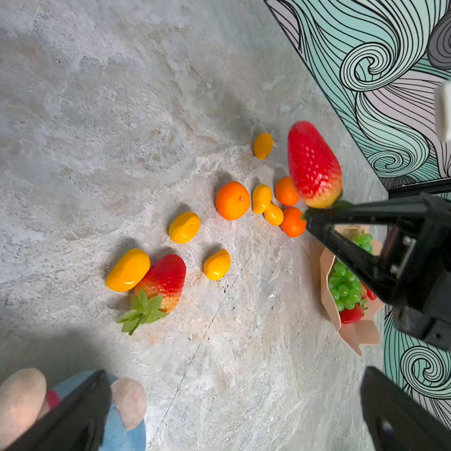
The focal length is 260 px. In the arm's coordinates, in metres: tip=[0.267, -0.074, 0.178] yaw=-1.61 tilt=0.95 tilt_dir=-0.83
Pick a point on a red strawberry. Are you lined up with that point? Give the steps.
Red strawberry: at (313, 162)
Where the gripper would land if lowered vertically: (88, 317)
Error right in the picture ≈ 0.085 m
Error up in the picture ≈ 0.103 m
Picture right, in the arm's axes = (cos(yaw), sin(yaw)) = (cos(-1.61), sin(-1.61)) = (-0.039, -0.999)
Picture up, in the arm's axes = (-sin(yaw), cos(yaw)) = (0.999, -0.039)
Move = error right * picture right + error up * picture up = 0.085 * (-0.039, -0.999) + 0.103 * (0.999, -0.039) = (0.100, -0.089) m
Target = tip + move = (0.267, -0.074) + (0.100, -0.089) = (0.367, -0.163) m
Distance to move = sqrt(0.100^2 + (-0.089)^2) = 0.134 m
Lined up (within 0.02 m)? 0.134 >= 0.02, so no
